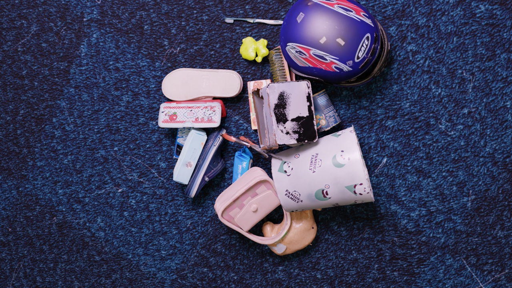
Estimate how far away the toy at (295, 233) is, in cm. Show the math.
Endpoints: (263, 236), (314, 216)
True span ≈ 17.4 cm
Span in the image = sqrt((314 - 263)^2 + (236 - 216)^2) = 55 px
Focal length ≈ 370 px
Distance = focal length * true span / span in the image = 370 * 17.4 / 55 = 117.1 cm
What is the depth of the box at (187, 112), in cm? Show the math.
Endpoints: (158, 115), (225, 113)
True span ≈ 21.2 cm
Span in the image = sqrt((225 - 158)^2 + (115 - 113)^2) = 67 px
Distance = focal length * true span / span in the image = 370 * 21.2 / 67 = 117.1 cm
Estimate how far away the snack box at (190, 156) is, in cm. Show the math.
Endpoints: (200, 128), (178, 182)
True span ≈ 18.6 cm
Span in the image = sqrt((200 - 178)^2 + (182 - 128)^2) = 58 px
Distance = focal length * true span / span in the image = 370 * 18.6 / 58 = 118.7 cm
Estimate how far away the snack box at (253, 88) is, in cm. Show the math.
Endpoints: (251, 80), (256, 129)
True span ≈ 15.6 cm
Span in the image = sqrt((256 - 251)^2 + (129 - 80)^2) = 49 px
Distance = focal length * true span / span in the image = 370 * 15.6 / 49 = 117.8 cm
